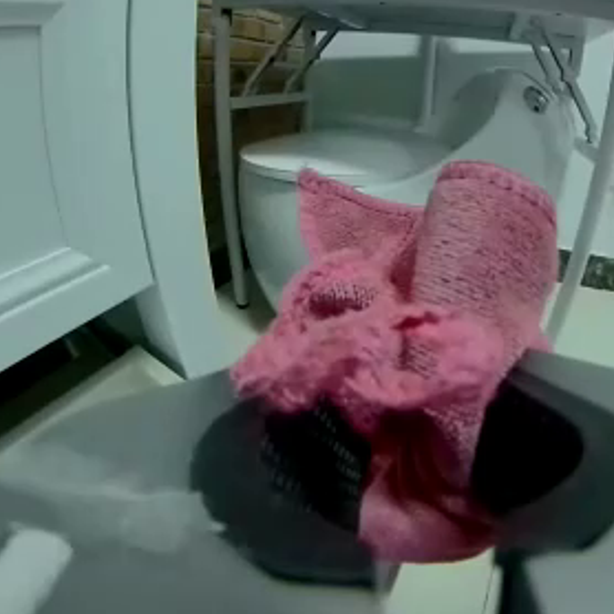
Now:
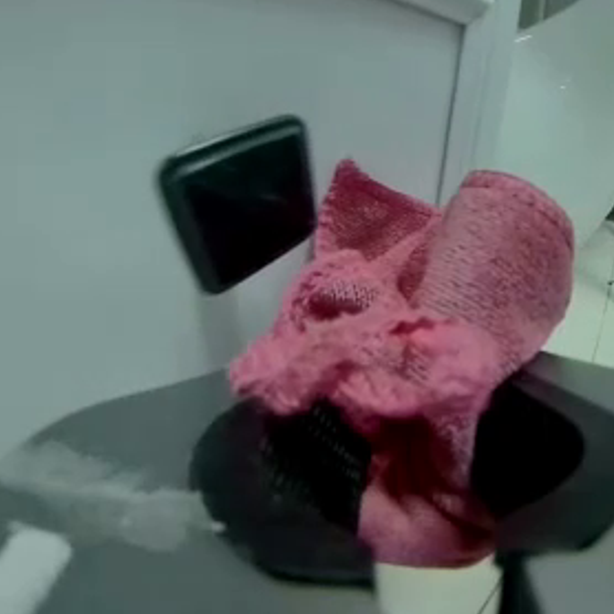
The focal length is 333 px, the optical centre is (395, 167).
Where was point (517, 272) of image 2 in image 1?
moved
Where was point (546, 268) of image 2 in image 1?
moved
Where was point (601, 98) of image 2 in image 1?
hidden
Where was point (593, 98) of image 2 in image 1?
hidden
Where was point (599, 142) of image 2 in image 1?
hidden
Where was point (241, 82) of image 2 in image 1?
out of view
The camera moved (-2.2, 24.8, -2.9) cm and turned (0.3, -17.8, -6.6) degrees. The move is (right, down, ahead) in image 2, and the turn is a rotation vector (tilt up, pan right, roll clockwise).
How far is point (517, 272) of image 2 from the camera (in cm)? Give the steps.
Match in image 1: it moved, so can't triangulate
Estimated depth ≈ 7.7 cm
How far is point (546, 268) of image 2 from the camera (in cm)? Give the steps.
Match in image 1: it moved, so can't triangulate
Estimated depth ≈ 7.9 cm
